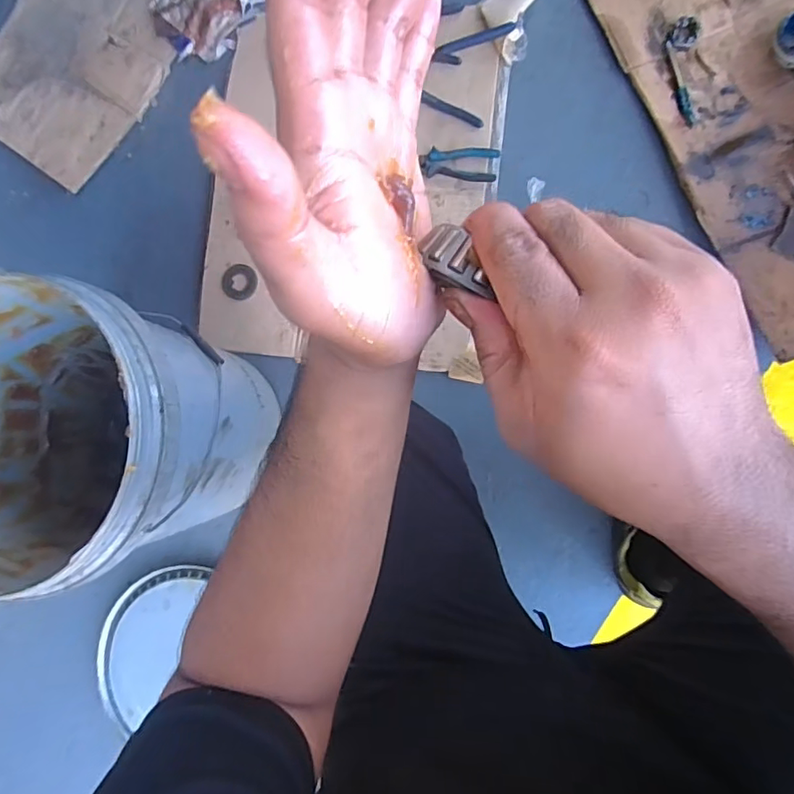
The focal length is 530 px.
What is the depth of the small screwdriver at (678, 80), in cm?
75.5
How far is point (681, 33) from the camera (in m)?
0.760
